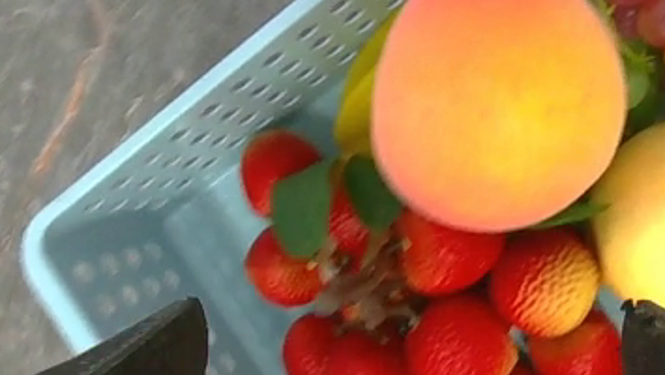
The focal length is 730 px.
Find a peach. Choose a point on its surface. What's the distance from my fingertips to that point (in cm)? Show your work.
Where the fingertips would meet: pixel (410, 310), depth ≈ 14.9 cm
Peach: pixel (501, 94), depth ≈ 19.3 cm
Forward = object depth - fingertip depth = 19.3 - 14.9 = 4.4 cm
Right of the fingertips ≈ 2.3 cm
Down from the fingertips ≈ -5.2 cm
Total distance = √(forward² + right² + down²) = √(4.4² + 2.3² + (-5.2)²) = 7.2 cm
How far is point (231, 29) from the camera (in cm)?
32.8
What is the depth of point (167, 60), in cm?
33.5
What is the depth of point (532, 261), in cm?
24.3
